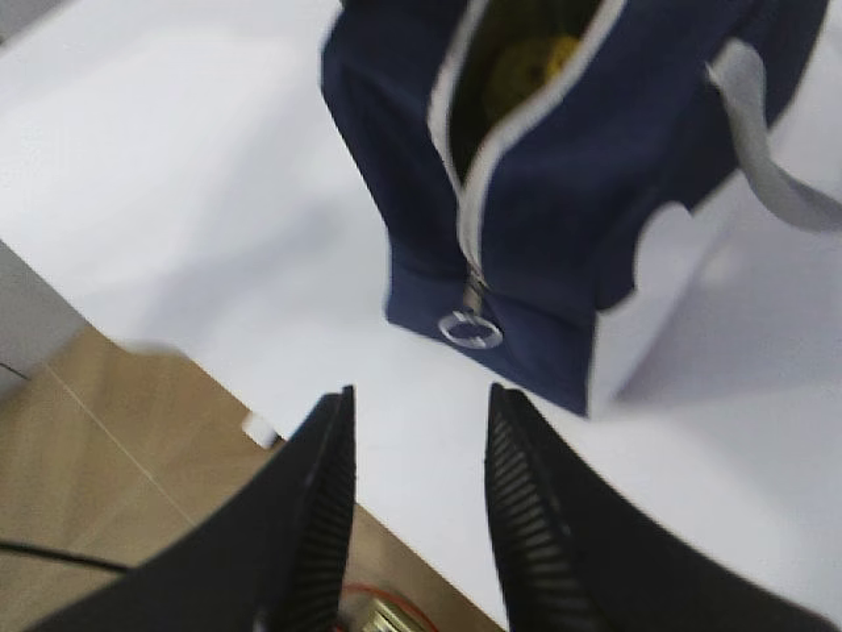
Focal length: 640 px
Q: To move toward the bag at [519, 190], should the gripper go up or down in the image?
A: up
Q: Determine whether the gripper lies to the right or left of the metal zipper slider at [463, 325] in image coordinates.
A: left
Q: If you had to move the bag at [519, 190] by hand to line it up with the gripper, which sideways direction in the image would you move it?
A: left
